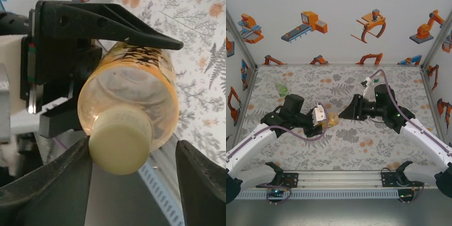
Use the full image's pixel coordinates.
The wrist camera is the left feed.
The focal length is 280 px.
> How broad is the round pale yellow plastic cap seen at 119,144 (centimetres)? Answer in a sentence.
The true width of the round pale yellow plastic cap seen at 119,144 is 2.9 centimetres.
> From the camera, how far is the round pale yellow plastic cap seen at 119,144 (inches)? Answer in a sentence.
From where the picture was taken, the round pale yellow plastic cap seen at 119,144 is about 5.1 inches away.
